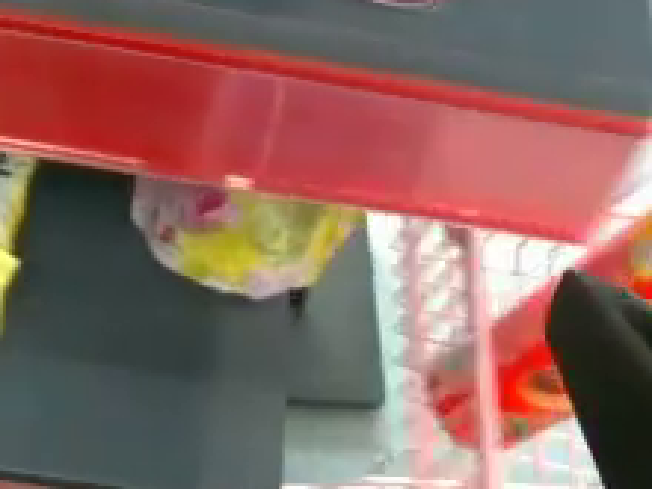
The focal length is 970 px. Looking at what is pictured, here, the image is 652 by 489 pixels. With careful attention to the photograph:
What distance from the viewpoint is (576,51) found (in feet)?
0.969

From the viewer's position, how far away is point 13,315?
643 mm

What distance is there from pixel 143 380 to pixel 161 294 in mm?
69

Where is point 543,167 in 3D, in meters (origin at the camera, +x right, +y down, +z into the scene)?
(0.059, -0.021, 0.300)

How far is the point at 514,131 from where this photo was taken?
0.958 ft

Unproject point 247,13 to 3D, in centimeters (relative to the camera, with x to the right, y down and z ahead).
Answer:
(-2.2, -6.1, 26.7)

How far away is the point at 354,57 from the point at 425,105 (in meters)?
0.024

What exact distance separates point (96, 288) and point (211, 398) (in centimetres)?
11.3

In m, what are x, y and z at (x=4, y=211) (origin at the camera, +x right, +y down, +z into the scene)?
(-0.225, -0.024, 0.661)

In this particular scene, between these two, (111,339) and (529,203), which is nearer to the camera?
(529,203)

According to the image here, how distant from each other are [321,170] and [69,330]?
411 millimetres

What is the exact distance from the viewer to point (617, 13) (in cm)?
30.9

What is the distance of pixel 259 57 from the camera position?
0.270 meters

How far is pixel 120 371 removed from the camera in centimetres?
65.0

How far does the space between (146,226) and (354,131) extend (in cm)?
43.6

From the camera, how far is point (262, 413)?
0.669 metres

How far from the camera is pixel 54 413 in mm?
618

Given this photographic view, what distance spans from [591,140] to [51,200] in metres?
0.486

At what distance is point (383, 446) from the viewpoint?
4.115ft
